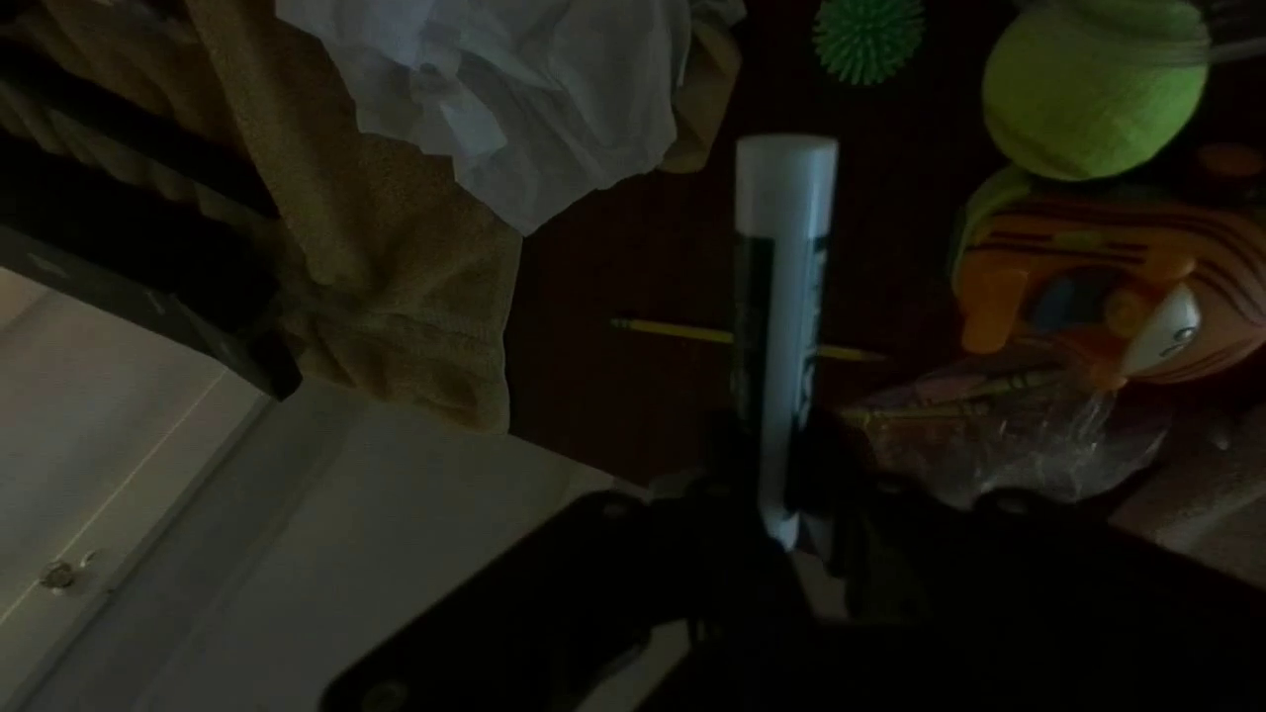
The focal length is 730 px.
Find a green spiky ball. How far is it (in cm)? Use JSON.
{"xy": [867, 39], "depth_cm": 27.2}
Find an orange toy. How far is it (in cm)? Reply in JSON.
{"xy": [1119, 287], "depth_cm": 27.5}
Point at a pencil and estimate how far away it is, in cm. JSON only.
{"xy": [673, 329], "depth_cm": 46.1}
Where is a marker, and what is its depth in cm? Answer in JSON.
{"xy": [785, 247], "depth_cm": 13.6}
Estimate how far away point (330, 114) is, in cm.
41.5
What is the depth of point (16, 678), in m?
1.492
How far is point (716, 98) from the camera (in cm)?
31.1
